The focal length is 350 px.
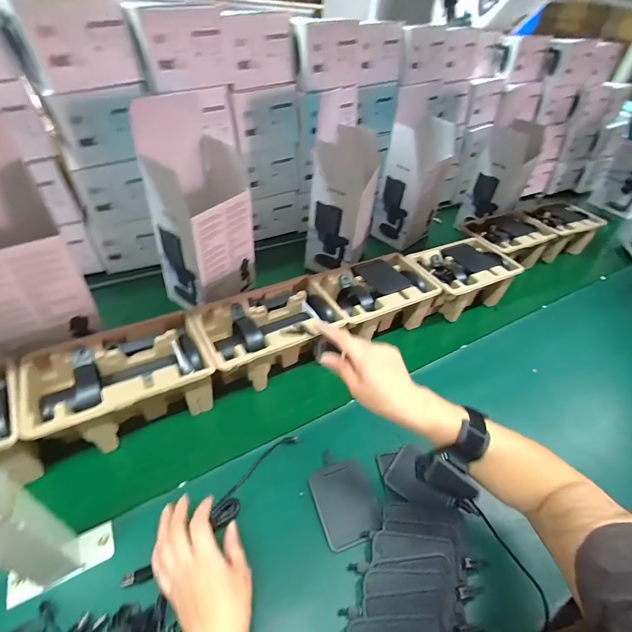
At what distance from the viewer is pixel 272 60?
2.344 ft

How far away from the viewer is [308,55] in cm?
71.3

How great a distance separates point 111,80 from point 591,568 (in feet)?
2.89

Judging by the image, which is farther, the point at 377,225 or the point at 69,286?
the point at 377,225

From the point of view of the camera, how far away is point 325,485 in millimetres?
479

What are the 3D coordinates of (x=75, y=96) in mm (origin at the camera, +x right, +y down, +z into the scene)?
(-395, -362, 591)

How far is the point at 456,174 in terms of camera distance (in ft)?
3.88

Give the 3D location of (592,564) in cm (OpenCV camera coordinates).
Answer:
(21.9, 19.6, 27.1)

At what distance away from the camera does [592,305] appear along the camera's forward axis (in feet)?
2.54

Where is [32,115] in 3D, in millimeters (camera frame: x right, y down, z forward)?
(-462, -327, 587)

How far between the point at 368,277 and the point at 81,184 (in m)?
0.58

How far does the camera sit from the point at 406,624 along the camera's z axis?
0.37 meters

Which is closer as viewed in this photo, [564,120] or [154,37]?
[154,37]

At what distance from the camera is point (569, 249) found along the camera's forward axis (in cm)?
106.6

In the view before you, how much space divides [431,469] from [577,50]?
142.8 centimetres

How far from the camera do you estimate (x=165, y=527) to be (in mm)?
387

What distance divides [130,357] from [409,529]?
45.6 cm

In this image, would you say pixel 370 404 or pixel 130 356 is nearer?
pixel 370 404

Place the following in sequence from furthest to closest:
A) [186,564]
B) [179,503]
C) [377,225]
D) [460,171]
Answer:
[460,171], [377,225], [179,503], [186,564]

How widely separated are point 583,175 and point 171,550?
5.913ft

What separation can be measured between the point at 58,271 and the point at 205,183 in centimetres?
31.4

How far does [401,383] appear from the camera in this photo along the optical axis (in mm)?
409

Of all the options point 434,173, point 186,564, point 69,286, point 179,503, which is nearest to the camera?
point 186,564
